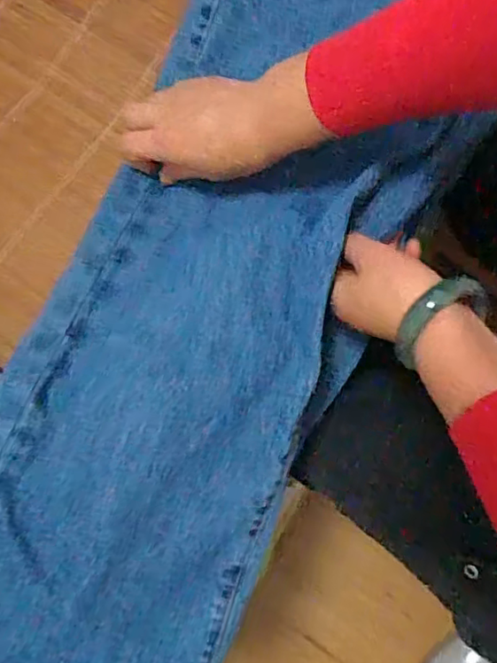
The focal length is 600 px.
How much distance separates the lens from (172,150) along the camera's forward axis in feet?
1.392

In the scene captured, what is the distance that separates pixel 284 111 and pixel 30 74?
25.6 centimetres

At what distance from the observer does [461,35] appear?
0.893 feet

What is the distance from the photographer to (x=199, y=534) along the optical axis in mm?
430

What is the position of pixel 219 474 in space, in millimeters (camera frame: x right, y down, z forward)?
(-14, 89, 419)

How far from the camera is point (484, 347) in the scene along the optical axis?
0.332m

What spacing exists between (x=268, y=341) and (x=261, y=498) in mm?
107

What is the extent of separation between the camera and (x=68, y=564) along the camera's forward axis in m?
0.417

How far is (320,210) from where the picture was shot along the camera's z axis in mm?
410

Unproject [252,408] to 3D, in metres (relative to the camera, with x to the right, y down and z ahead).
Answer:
(0.007, 0.046, 0.408)

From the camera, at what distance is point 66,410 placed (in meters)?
0.412

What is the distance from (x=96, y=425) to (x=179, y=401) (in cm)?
5.3

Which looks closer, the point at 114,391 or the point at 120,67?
the point at 114,391

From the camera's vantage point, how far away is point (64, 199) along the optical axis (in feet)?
1.603

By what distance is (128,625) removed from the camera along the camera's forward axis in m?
0.442

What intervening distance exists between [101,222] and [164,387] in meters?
0.138

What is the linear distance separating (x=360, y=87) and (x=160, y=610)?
367mm

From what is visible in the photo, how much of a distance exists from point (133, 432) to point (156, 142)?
20.0cm

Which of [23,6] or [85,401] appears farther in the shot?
[23,6]

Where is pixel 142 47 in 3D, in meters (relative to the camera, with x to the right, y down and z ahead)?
(-0.086, -0.242, 0.487)
